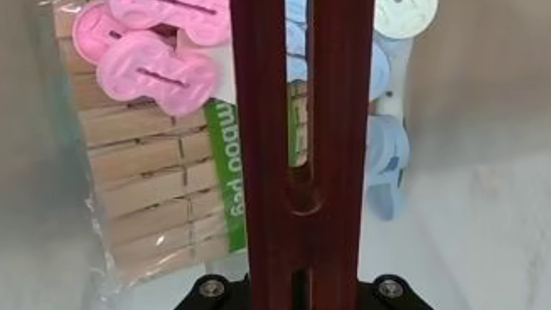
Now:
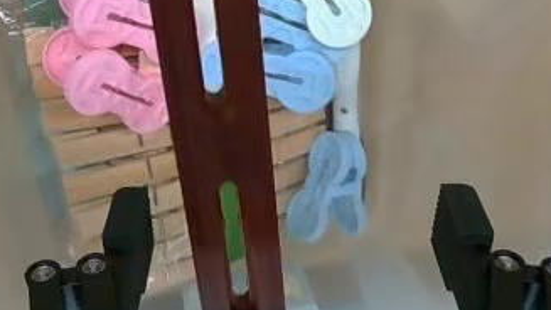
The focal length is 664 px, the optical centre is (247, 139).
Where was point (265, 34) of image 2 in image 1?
out of view
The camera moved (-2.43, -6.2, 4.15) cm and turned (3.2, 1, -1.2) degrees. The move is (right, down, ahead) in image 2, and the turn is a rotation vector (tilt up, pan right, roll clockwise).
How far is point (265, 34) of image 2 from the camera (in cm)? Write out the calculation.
Match in image 1: out of view, so can't triangulate
Depth by eye ≈ 25.6 cm
